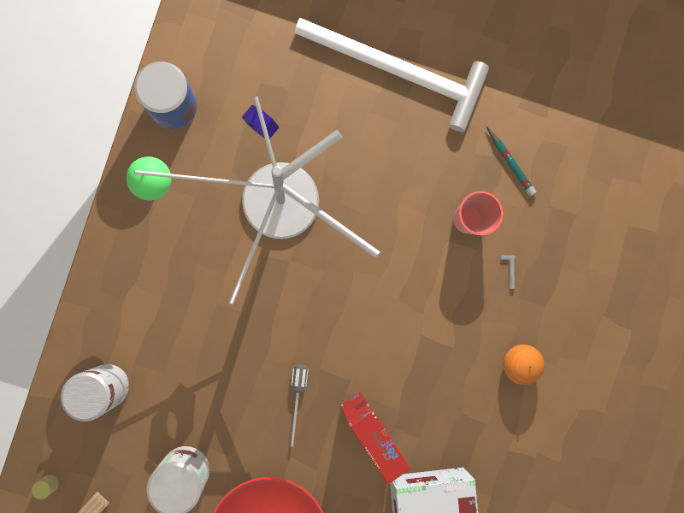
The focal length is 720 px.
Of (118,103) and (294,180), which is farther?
(118,103)

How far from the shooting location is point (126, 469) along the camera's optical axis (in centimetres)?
108.7

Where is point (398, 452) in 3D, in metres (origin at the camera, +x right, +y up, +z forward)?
(0.073, -0.257, 0.937)

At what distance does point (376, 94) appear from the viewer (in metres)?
1.14

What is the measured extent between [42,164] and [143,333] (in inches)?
35.42

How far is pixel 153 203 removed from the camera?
1.11 meters

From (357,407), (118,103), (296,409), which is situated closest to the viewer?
(357,407)

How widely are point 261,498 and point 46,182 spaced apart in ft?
3.57

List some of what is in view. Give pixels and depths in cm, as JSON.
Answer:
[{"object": "ball", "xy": [148, 182], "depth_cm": 90.6}, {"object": "cylinder", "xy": [44, 486], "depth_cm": 104.2}, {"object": "can", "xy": [165, 95], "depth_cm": 101.0}]

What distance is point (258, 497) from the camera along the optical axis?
109.2cm

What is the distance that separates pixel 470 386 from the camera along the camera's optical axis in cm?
112.9

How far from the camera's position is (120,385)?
3.415 feet

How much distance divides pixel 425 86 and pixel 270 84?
245mm

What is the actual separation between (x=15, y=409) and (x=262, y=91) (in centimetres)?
112.7

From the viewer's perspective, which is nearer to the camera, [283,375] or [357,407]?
[357,407]

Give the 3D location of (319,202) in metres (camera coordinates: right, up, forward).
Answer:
(-0.036, 0.086, 1.128)

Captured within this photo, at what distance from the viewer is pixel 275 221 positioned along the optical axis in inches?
43.60

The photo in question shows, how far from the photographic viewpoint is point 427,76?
1.12m
